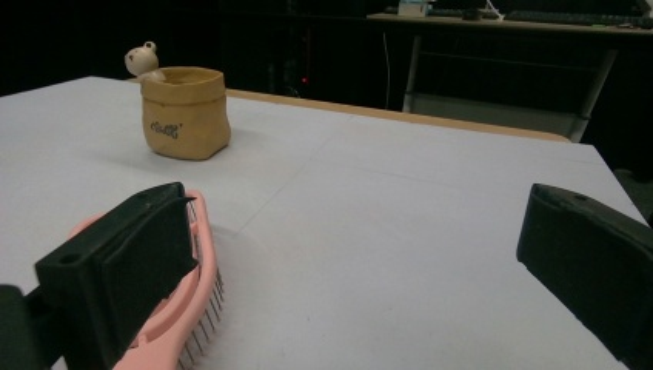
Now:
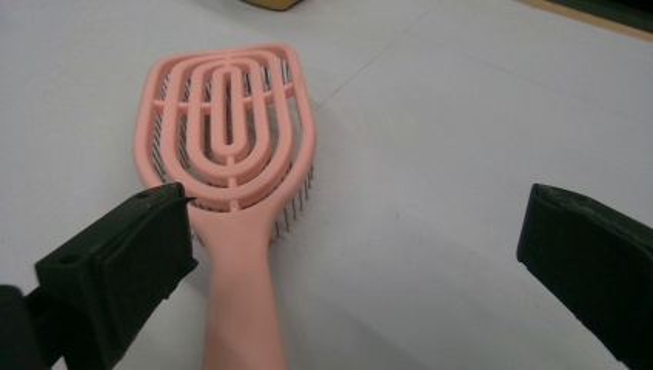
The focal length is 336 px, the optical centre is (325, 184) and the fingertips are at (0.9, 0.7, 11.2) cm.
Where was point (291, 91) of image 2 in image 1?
[196, 229]
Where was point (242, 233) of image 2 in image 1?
[148, 365]
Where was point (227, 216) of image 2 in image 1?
[136, 351]
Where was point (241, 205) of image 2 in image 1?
[149, 338]
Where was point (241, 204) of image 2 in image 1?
[149, 337]
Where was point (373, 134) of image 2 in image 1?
[285, 250]
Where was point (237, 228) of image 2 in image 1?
[146, 361]
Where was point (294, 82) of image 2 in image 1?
[198, 221]
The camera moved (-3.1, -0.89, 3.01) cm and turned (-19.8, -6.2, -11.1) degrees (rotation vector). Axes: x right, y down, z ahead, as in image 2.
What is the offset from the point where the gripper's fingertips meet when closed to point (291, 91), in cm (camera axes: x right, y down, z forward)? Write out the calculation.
Same point in image 1: (196, 229)
Lens distortion: small
Corrected for the turn = (196, 229) rotated by (19.8, 6.2, 11.1) degrees = (239, 90)
Disparity in x = 239 - 291 = -52 px
Pixels from centre = 239 - 325 = -86 px
Depth = (focal length * move right - pixels from centre * move ahead) / disparity = (336 * (-3.1) - (-86) * 3.01) / (-52) = (-1041.6 - (-258.86)) / (-52) = -782.74 / (-52) = 15.1 cm
Right of the camera = (x - centre x) * depth / focal length = (291 - 325) * 15.1 / 336 = -1.5 cm
Down from the camera = (y - centre y) * depth / focal length = (91 - 184) * 15.1 / 336 = -4.2 cm
From the fingertips = (right, down, depth) - fingertips = (-1.5, -4.2, 15.1) - (0.9, 0.7, 11.2) = (-2.4, -4.9, 3.9) cm
Is that point where the fingertips would close? no
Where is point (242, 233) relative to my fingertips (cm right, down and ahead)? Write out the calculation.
Same point in image 1: (148, 365)
Lens distortion: small
Corrected for the turn = (148, 365) rotated by (19.8, 6.2, 11.1) degrees = (190, 202)
Disparity in x = 190 - 242 = -52 px
Pixels from centre = 190 - 325 = -135 px
Depth = (focal length * move right - pixels from centre * move ahead) / disparity = (336 * (-3.1) - (-135) * 3.01) / (-52) = (-1041.6 - (-406.35)) / (-52) = -635.25 / (-52) = 12.2 cm
Right of the camera = (x - centre x) * depth / focal length = (242 - 325) * 12.2 / 336 = -3.0 cm
Down from the camera = (y - centre y) * depth / focal length = (233 - 184) * 12.2 / 336 = 1.8 cm
From the fingertips = (right, down, depth) - fingertips = (-3.0, 1.8, 12.2) - (0.9, 0.7, 11.2) = (-3.9, 1.1, 1.0) cm
Is that point where the fingertips would close? maybe
